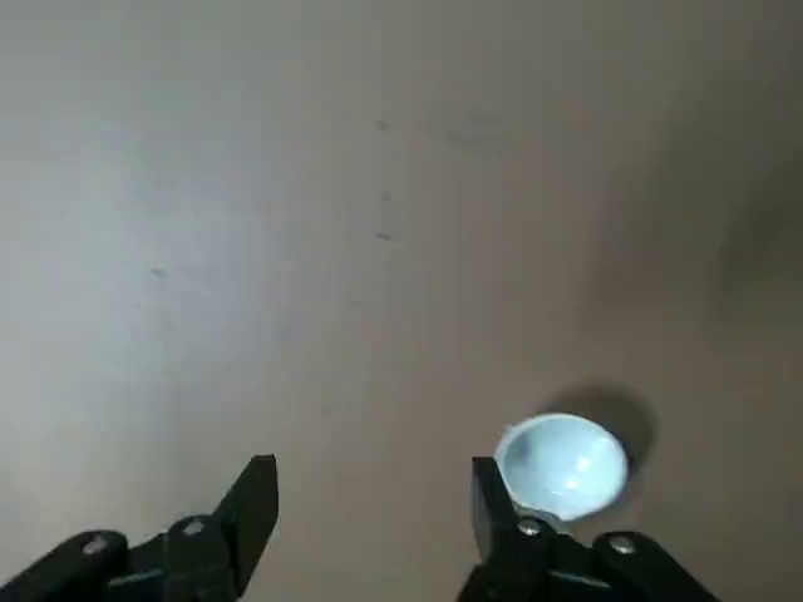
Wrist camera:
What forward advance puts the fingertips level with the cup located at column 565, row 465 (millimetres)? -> approx. 111 mm
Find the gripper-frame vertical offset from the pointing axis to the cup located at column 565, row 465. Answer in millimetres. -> down: 50 mm
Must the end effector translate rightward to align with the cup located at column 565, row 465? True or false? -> true
